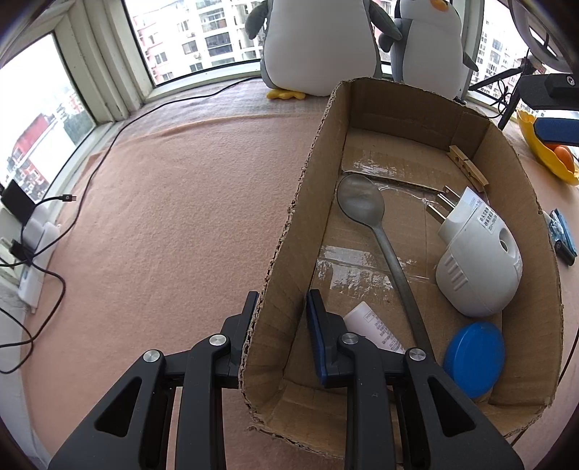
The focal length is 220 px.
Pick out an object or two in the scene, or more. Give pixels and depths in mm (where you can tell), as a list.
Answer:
- small tube (373, 325): 99 mm
- grey spoon (366, 206): 154 mm
- blue lid (474, 358)
- yellow fruit bowl (543, 156)
- wooden clothespin (467, 168): 158 mm
- open cardboard box (318, 145): 116 mm

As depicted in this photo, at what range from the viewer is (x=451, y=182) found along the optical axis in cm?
16.3

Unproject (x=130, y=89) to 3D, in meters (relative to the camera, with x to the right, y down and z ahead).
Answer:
(-0.339, -0.331, 0.309)

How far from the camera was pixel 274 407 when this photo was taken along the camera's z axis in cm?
7.1

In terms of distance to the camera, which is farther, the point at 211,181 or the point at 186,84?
the point at 186,84

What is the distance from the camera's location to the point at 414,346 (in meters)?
0.10

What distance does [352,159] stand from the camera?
0.18 m

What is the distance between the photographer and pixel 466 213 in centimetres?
9.6

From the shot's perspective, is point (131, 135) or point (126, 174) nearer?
point (126, 174)

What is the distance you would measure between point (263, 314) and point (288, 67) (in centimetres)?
30.3

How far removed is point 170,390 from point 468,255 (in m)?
0.15

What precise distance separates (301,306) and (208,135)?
0.23 meters

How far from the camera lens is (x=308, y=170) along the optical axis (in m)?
0.10

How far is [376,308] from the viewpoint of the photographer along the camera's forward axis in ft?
0.40

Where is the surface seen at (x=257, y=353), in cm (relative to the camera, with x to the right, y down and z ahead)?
(-1.0, 4.0, 7.1)

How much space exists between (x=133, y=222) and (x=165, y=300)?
0.318ft

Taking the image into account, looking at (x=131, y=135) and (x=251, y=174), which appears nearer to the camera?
(x=251, y=174)

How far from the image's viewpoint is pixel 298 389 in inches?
4.03
